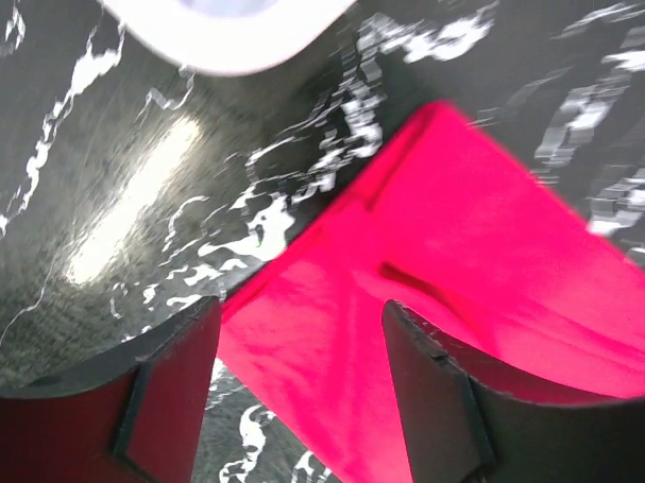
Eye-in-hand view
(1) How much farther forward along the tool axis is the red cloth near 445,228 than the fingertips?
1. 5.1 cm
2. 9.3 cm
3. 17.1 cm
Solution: 2. 9.3 cm
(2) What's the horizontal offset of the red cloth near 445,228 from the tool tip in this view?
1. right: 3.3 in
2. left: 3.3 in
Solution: 1. right: 3.3 in
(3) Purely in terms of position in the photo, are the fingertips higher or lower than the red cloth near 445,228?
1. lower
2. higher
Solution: 1. lower
